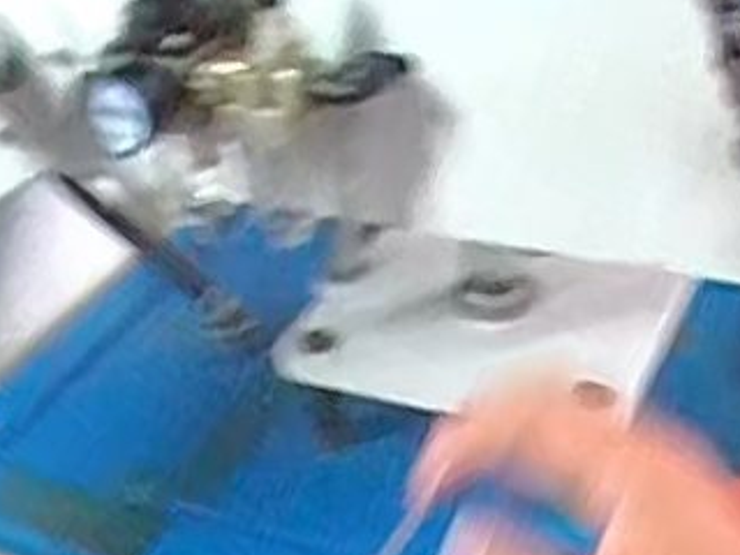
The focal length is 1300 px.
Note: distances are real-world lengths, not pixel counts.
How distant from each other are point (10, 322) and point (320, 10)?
36.4 cm

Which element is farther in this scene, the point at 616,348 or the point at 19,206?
the point at 19,206

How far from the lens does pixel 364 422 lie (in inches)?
27.67

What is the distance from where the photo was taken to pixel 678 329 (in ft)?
2.337

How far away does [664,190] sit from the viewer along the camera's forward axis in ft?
1.791

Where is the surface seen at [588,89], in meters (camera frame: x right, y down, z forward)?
(0.092, -0.080, 0.544)

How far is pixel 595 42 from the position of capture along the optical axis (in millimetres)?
530

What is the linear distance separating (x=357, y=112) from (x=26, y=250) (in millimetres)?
332

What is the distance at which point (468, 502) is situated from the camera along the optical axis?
0.409 meters

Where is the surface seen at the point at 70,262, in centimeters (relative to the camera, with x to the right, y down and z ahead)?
(-19.3, -1.0, 83.7)

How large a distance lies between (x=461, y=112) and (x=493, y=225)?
0.057 metres

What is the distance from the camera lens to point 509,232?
603 mm

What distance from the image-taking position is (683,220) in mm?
550

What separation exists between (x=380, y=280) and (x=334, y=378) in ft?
0.223

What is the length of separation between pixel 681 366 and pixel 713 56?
245 millimetres

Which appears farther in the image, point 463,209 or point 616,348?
point 616,348

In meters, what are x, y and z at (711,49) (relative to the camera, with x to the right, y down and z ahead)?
(0.136, -0.090, 0.510)

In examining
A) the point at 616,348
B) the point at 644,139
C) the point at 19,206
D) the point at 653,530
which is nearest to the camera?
the point at 653,530

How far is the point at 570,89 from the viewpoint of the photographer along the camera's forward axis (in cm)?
55.1

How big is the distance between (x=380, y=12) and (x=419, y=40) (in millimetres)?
23

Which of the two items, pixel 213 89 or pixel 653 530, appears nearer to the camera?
pixel 653 530

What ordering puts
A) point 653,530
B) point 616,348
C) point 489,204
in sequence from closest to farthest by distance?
1. point 653,530
2. point 489,204
3. point 616,348

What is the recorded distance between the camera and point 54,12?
0.649m
